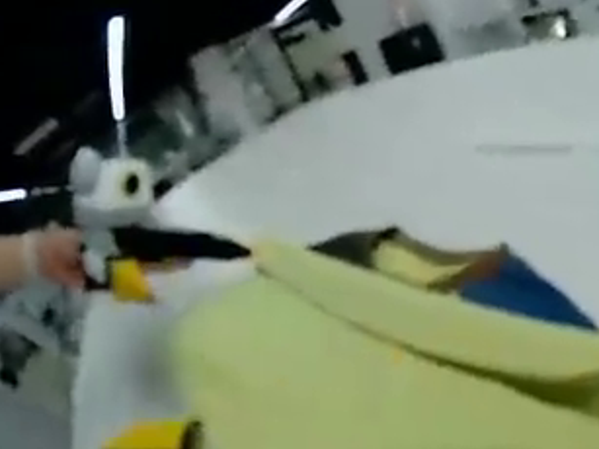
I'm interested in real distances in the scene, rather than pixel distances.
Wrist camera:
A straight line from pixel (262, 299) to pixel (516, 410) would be 0.259 m long.
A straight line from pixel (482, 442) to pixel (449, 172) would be 0.321 m long.
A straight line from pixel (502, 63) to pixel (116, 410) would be 0.975 m long.
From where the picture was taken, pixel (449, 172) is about 0.411 m away.
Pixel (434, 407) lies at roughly 0.174 m from the camera.
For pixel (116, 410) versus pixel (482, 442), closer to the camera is pixel (482, 442).
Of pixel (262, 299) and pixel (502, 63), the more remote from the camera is pixel (502, 63).
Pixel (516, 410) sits 0.142 m from the camera.
